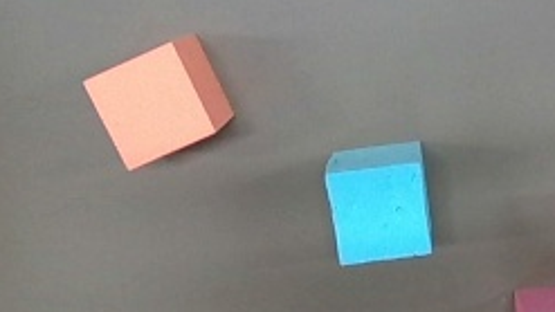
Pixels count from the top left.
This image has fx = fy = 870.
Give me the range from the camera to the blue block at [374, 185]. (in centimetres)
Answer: 52.0
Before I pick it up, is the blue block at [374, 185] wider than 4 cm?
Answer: Yes.
